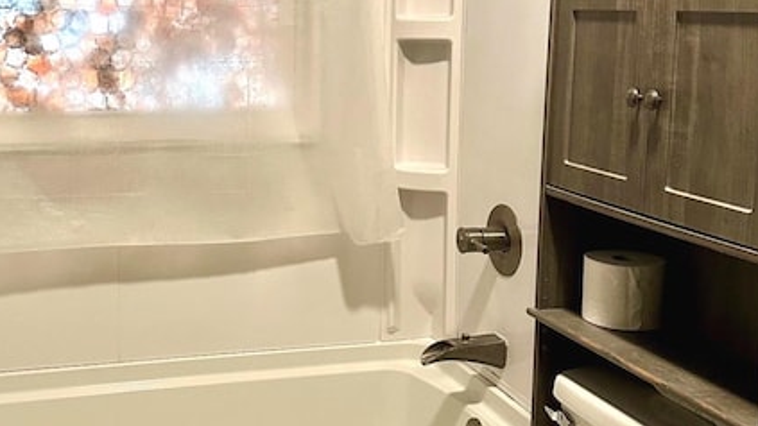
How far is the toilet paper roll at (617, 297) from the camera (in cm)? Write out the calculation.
Endpoints: (580, 292), (663, 292)
True size ≈ 13.2 cm
Apparent size = 663 − 580 = 83 px
Focal length ≈ 1100 px
Distance = focal length × true size / apparent size = 1100 × 13.2 / 83 = 174.9 cm
